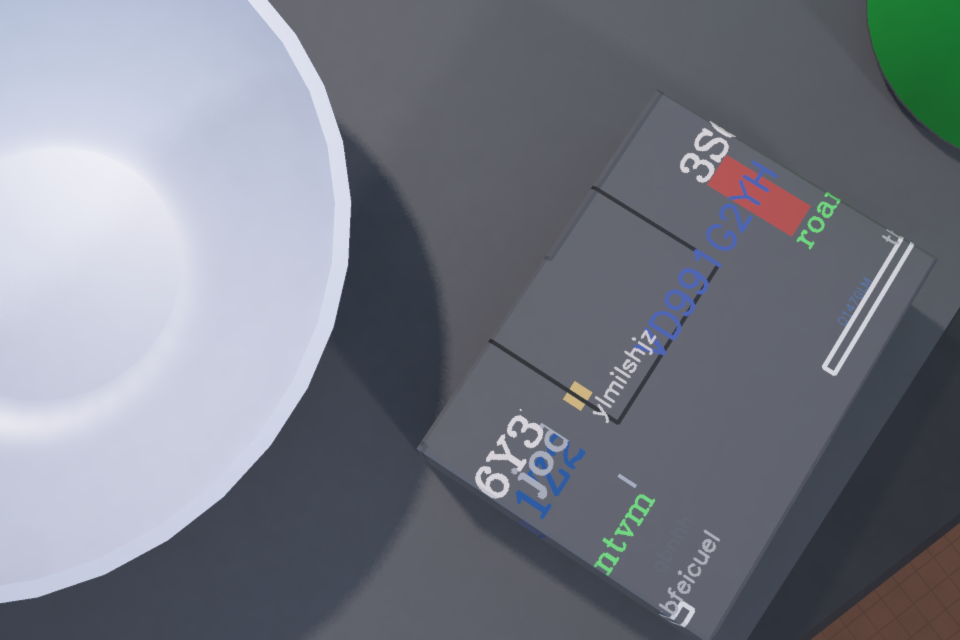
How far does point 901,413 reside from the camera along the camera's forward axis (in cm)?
23.6

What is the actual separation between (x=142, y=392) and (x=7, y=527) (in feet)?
0.124

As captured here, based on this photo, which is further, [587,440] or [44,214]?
[44,214]

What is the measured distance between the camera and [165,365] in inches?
9.18

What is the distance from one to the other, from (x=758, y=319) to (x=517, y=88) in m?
0.080

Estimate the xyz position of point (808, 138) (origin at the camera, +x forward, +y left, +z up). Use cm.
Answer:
(24.8, -7.5, 4.1)

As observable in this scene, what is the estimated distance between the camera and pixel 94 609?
227 millimetres

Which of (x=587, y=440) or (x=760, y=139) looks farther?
(x=760, y=139)

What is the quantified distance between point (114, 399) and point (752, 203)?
138 mm

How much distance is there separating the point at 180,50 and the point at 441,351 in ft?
0.279

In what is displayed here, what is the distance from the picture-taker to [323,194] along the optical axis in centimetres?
21.1

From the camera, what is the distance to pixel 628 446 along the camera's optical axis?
0.680 ft

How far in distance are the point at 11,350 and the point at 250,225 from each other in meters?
0.058

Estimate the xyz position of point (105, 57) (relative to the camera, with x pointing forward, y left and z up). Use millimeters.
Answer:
(239, 82, 57)

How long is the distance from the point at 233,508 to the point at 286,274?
51 mm

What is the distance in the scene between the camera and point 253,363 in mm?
221

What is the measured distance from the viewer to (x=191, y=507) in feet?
0.634

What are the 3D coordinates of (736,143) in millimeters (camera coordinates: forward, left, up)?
(220, -52, 36)

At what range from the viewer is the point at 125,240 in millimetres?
239

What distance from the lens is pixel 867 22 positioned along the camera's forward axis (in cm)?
24.9
